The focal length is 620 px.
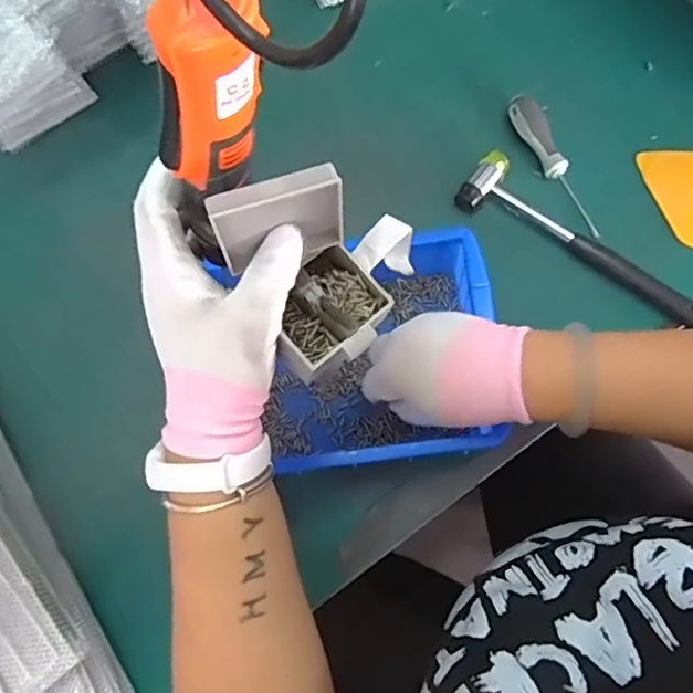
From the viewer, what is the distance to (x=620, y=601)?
0.293m

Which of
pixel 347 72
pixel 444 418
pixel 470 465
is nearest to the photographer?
pixel 444 418

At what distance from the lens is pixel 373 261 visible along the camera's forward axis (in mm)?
338

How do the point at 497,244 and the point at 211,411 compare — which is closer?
the point at 211,411

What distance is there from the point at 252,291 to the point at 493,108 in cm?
41.6

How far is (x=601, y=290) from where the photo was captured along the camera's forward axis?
0.544m

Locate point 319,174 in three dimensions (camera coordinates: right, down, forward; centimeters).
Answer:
(-1.1, -7.8, 28.2)

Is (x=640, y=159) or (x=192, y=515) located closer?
(x=192, y=515)

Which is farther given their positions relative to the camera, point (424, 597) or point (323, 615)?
point (424, 597)

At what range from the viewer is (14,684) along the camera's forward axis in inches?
16.50

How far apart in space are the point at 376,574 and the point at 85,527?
0.309 meters

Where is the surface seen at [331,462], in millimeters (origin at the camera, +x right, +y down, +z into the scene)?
(-10, 86, 457)

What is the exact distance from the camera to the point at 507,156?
0.582 m

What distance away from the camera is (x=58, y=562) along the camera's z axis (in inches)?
19.52

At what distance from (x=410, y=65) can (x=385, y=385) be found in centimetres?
39.5

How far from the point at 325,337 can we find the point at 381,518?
23.1 centimetres

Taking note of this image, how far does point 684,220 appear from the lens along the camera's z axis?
0.548 meters

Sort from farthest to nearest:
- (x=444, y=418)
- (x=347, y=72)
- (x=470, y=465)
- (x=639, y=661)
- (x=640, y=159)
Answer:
1. (x=347, y=72)
2. (x=640, y=159)
3. (x=470, y=465)
4. (x=444, y=418)
5. (x=639, y=661)

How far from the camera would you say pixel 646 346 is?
38.1 cm

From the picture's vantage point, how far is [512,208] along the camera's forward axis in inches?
22.17

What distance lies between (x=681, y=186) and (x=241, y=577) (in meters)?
0.503

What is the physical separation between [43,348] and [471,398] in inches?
17.13

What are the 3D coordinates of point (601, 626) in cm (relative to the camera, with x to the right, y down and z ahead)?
(12.8, 14.0, 29.5)
